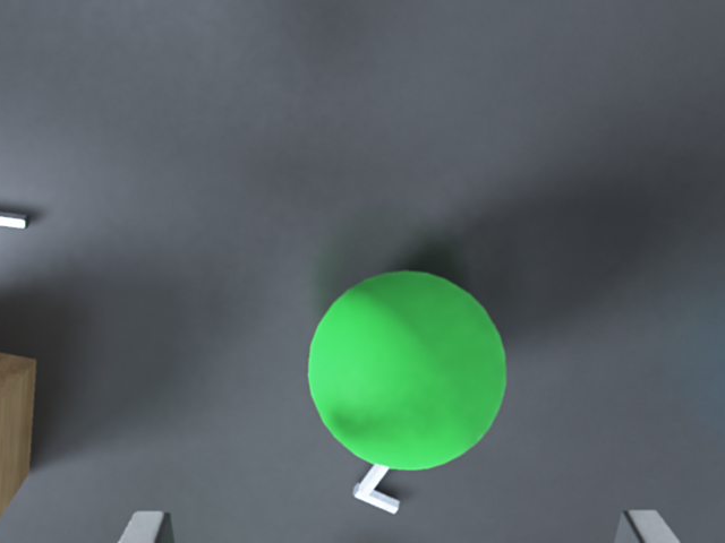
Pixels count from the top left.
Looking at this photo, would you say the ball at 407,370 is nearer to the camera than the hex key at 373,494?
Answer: yes
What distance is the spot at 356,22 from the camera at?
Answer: roughly 12.7 centimetres
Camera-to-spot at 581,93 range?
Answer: roughly 13.5 centimetres
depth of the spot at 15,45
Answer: roughly 12.5 centimetres
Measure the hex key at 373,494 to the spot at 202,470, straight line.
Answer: roughly 4.9 centimetres
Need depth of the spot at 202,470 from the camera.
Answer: roughly 16.9 centimetres
